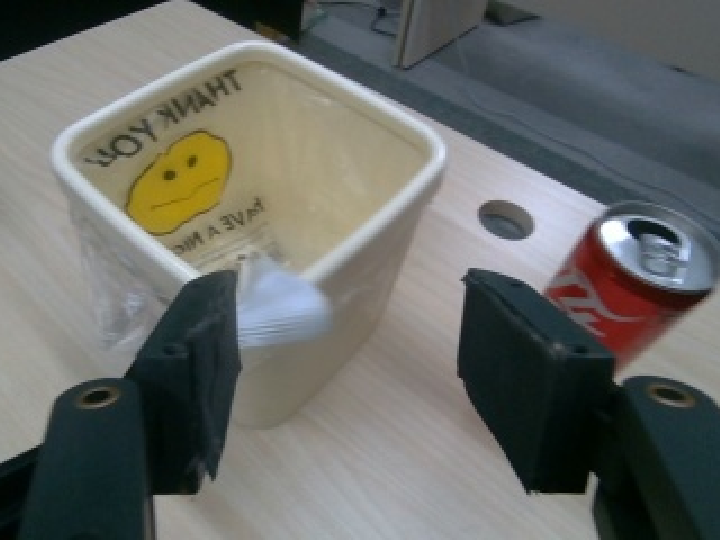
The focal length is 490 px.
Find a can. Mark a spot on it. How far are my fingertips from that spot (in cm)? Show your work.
Where the fingertips would meet: at (343, 307), depth ~ 11.2 cm
Can: at (644, 264), depth ~ 21.2 cm
Ahead = object depth - fingertip depth = 21.2 - 11.2 = 10.0 cm
Right of the fingertips ~ 14.0 cm
Down from the fingertips ~ -1.2 cm
Total distance = sqrt(ahead**2 + right**2 + down**2) = sqrt(10.0**2 + 14.0**2 + (-1.2)**2) = 17.2 cm
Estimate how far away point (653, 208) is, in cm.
23.4
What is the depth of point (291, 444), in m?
0.30
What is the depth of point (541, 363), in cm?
7.1
